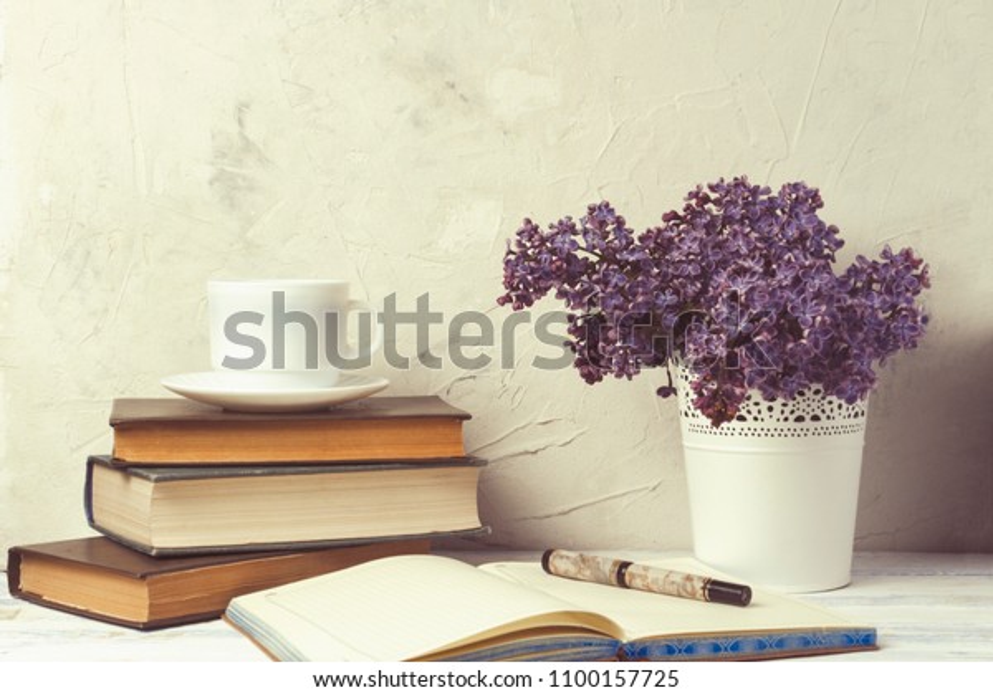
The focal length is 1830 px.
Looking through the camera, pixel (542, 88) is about 115.6 cm away.
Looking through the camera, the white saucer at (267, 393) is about 104.7 cm away.
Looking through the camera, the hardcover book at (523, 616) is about 89.1 cm away.
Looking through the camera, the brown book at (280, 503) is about 104.4 cm away.
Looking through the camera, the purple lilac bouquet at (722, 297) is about 100.7 cm away.
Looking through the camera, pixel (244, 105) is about 115.0 cm away.
